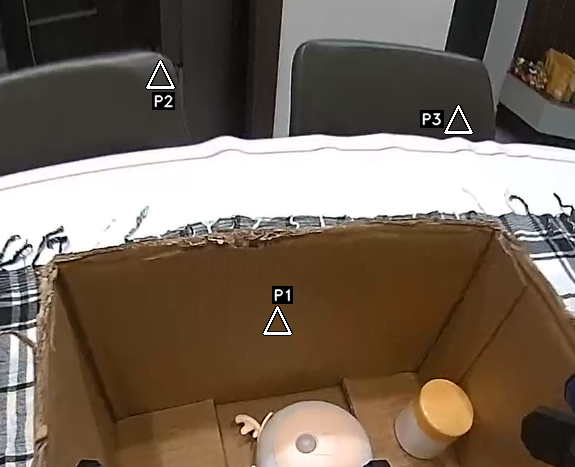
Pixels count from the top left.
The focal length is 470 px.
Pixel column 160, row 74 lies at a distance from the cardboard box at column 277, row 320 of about 0.41 metres.
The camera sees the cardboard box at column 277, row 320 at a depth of 0.25 metres.
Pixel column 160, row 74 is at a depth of 0.54 metres.
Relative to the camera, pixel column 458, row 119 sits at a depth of 0.73 metres.
